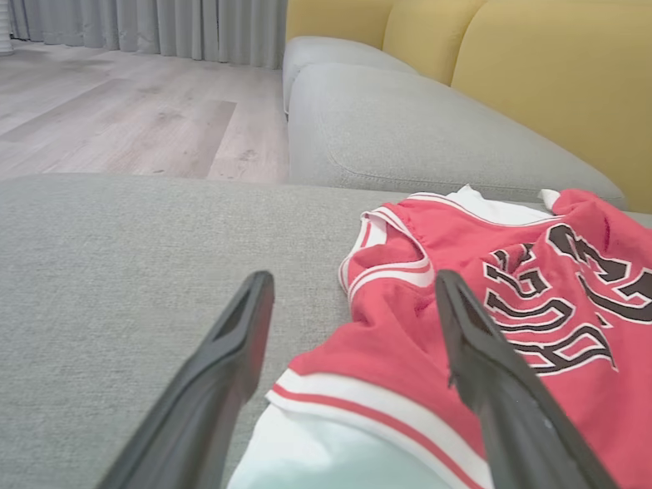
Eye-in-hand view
Please give distance of the point at (419, 19) from the point at (23, 44). (Unit: metres)
Answer:
About 2.825 m.
Identify the one closer to the camera: the point at (229, 247) or the point at (262, 482).
Answer:
The point at (262, 482).
how about the point at (419, 19), is it farther than 4 m from the camera
(Y/N)
Answer:
N.
Is the point at (161, 315) less than 0.49 m out from the lens? (Y/N)
Answer:
Y.
